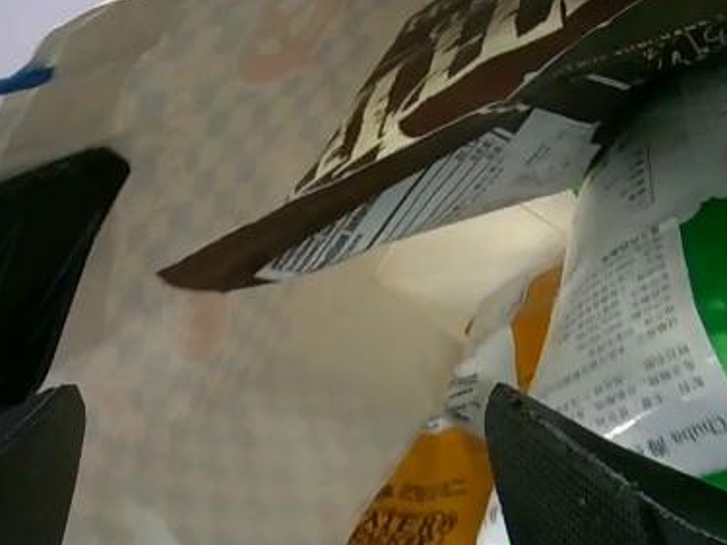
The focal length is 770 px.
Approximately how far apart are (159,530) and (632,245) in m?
0.184

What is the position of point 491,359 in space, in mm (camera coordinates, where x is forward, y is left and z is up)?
(338, -55, -38)

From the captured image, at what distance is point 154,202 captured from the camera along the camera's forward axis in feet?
0.811

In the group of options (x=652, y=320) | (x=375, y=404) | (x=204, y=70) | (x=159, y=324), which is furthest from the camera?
(x=375, y=404)

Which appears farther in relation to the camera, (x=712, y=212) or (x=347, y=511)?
(x=347, y=511)

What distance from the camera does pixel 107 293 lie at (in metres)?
0.251

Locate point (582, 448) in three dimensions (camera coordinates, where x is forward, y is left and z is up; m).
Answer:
(0.110, -0.031, -0.025)

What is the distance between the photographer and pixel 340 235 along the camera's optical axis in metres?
0.189

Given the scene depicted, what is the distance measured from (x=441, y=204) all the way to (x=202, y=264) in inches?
2.45

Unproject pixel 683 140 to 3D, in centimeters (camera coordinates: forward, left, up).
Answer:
(21.9, -8.7, 3.6)

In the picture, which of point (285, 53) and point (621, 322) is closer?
point (621, 322)

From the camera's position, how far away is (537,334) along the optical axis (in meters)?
0.325

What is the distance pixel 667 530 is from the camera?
0.270ft

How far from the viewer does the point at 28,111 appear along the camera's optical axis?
17.9cm

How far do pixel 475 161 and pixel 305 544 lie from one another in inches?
6.69

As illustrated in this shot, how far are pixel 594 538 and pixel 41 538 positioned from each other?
86 mm

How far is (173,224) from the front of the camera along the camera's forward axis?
25.8 centimetres

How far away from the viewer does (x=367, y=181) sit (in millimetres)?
175

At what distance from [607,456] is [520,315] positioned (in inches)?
9.33

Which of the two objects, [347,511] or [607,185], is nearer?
[607,185]

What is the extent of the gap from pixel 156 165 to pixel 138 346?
7.3cm

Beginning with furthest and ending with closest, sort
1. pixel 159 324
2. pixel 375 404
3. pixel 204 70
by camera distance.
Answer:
pixel 375 404 → pixel 159 324 → pixel 204 70

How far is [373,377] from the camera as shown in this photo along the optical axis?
0.373 meters
